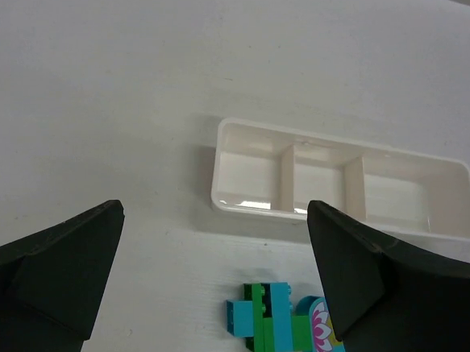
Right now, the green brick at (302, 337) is 22.2 cm from the gripper tips.
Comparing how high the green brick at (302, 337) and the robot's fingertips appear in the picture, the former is lower.
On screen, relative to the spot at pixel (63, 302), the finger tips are higher.
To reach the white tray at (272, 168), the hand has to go right.
